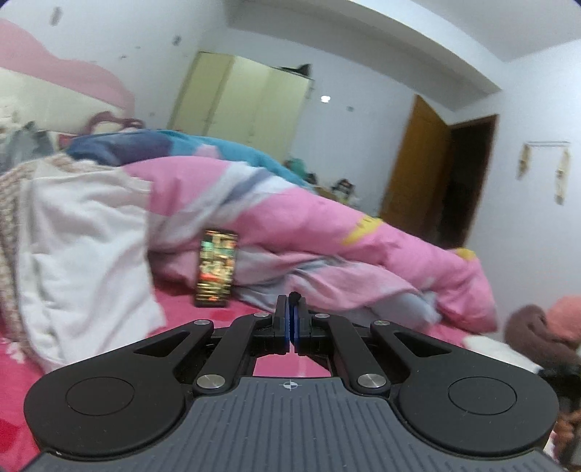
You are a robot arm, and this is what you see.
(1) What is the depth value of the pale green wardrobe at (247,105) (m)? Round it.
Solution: Roughly 1.98 metres.
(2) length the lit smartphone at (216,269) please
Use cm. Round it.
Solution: Roughly 15 centimetres.
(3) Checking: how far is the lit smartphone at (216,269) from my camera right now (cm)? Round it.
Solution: Roughly 51 centimetres.
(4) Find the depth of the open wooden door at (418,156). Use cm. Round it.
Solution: Roughly 226 centimetres.
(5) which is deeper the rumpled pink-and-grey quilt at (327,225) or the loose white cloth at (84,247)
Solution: The rumpled pink-and-grey quilt.
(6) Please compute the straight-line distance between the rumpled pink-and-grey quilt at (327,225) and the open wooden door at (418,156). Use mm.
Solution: Roughly 2125 millimetres.
